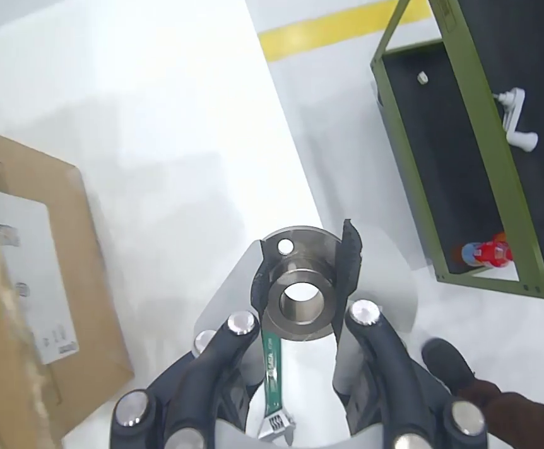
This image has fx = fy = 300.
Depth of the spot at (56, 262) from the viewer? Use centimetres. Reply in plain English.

The spot at (56, 262) lies at roughly 26.4 centimetres from the camera.

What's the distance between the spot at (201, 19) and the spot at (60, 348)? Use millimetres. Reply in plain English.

The vector from the spot at (201, 19) to the spot at (60, 348) has a length of 353 millimetres.

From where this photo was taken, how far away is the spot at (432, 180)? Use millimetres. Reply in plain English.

From the viewpoint of this photo, the spot at (432, 180) is 799 millimetres away.

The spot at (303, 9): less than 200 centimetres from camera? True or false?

true

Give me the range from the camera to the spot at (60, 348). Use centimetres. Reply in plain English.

The distance between the lens and the spot at (60, 348) is 23.6 centimetres.

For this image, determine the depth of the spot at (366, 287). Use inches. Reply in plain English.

Measured from the camera, the spot at (366, 287) is 3.5 inches away.

